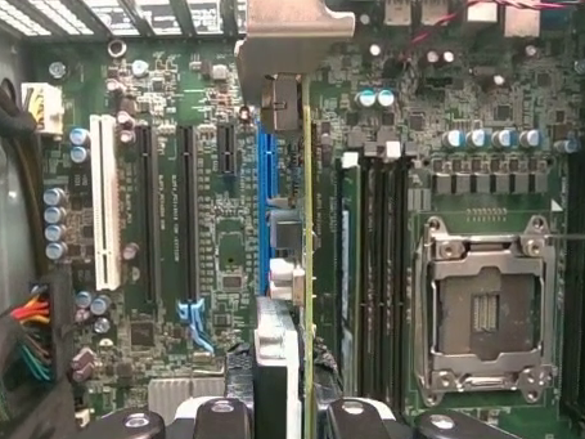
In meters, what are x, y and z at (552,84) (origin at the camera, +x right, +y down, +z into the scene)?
(0.135, -0.071, 0.272)

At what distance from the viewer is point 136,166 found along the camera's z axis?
0.25 meters

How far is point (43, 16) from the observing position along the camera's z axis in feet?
0.67

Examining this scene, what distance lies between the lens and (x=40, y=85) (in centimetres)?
22.5

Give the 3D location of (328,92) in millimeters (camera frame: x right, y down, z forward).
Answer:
(18, -65, 261)

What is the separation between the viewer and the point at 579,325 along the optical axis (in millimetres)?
284

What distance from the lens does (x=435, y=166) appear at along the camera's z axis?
0.27 meters

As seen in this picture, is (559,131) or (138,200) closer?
(138,200)

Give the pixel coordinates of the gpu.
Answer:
(286,322)

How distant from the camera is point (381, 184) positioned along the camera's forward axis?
26.2cm

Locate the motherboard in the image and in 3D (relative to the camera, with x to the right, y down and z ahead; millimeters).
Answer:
(165,206), at (-66, -7, 257)

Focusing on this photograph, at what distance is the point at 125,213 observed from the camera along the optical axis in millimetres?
254

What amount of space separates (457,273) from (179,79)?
17.5 centimetres

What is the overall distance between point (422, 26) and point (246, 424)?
21.7 centimetres

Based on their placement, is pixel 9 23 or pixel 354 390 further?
pixel 354 390

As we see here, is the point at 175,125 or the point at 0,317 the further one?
the point at 175,125

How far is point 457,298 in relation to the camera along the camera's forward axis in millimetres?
275

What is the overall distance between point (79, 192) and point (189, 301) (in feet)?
0.26

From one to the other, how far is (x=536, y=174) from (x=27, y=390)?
0.27 meters
